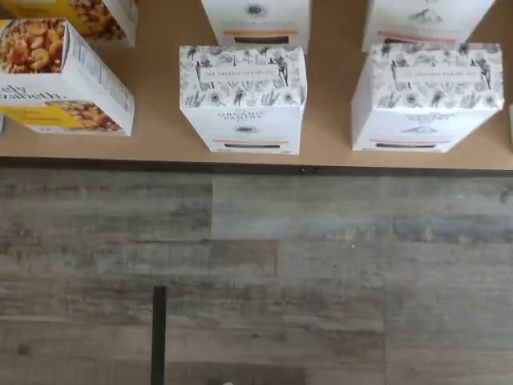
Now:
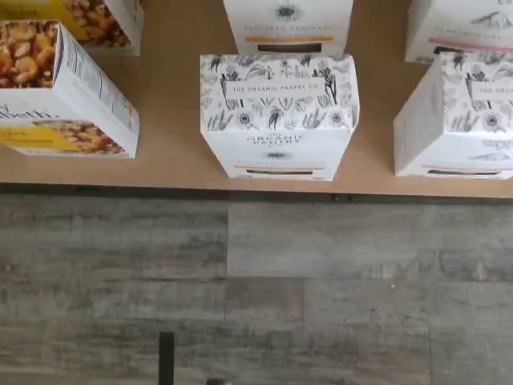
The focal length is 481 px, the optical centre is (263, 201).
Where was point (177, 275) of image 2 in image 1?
[168, 238]
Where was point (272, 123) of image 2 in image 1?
[236, 101]
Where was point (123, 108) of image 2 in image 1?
[120, 92]
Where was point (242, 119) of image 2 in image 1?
[213, 98]
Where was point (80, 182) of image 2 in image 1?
[84, 156]
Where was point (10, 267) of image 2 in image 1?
[24, 231]
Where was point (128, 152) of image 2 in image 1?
[125, 130]
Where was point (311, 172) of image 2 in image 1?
[278, 146]
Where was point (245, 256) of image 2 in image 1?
[227, 221]
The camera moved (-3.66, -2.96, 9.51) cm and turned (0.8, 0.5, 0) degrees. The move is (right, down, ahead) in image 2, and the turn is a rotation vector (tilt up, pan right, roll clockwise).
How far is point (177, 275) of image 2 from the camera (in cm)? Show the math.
Same point in image 1: (168, 238)
Lens distortion: small
With the camera's turn undone = (168, 238) rotated by (-0.8, -0.5, 0) degrees = (164, 245)
Parallax in y = 245 - 275 = -30 px
Pixels from centre = 245 - 201 = 44 px
Depth = (focal length * move down - pixels from centre * move ahead) / parallax = (481 * (-2.96) - 44 * 9.51) / (-30) = (-1423.76 - 418.44) / (-30) = -1842.2 / (-30) = 61.4 cm
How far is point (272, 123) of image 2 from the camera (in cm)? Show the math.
Same point in image 1: (236, 101)
Lens distortion: small
With the camera's turn undone = (236, 101) rotated by (-0.8, -0.5, 0) degrees = (232, 108)
Parallax in x = 232 - 272 = -40 px
Pixels from centre = 232 - 263 = -31 px
Depth = (focal length * move right - pixels from centre * move ahead) / parallax = (481 * (-3.66) - (-31) * 9.51) / (-40) = (-1760.46 - (-294.81)) / (-40) = -1465.65 / (-40) = 36.6 cm
